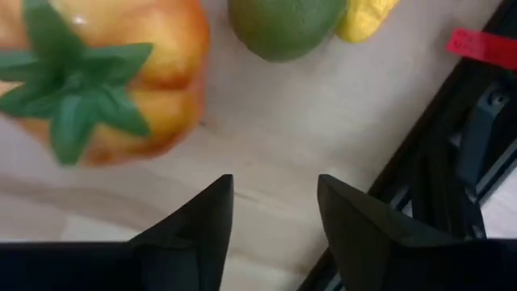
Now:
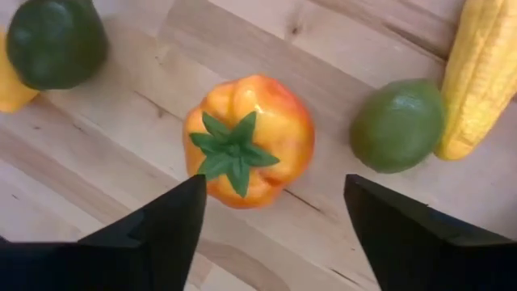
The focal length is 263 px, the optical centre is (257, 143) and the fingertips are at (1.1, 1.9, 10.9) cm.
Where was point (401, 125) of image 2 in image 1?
out of view
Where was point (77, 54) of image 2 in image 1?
out of view
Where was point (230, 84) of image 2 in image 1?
out of view
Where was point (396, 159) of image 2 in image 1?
[296, 37]
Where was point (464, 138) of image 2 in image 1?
[373, 8]
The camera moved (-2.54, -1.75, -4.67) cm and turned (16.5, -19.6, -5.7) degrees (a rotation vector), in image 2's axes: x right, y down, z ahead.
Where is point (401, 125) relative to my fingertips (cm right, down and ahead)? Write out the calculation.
Match in image 1: out of view, so can't triangulate
Depth by eye ≈ 14.2 cm
Right of the camera = (x - centre x) · depth / focal length = (401 - 257) · 14.2 / 263 = 7.8 cm
Down from the camera = (y - centre y) · depth / focal length = (125 - 143) · 14.2 / 263 = -1.0 cm
From the fingertips = (right, down, depth) - fingertips = (7.8, -1.0, 14.2) - (1.1, 1.9, 10.9) = (6.7, -2.9, 3.3) cm
Between the fingers? no
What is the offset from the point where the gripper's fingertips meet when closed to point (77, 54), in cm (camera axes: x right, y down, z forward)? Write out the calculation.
Match in image 1: out of view, so can't triangulate
Depth by eye ≈ 18.0 cm
Right of the camera ≈ -12.5 cm
Down from the camera ≈ -6.2 cm
From the fingertips = (right, down, depth) - fingertips = (-12.5, -6.2, 18.0) - (1.1, 1.9, 10.9) = (-13.6, -8.1, 7.1) cm
Between the fingers? no
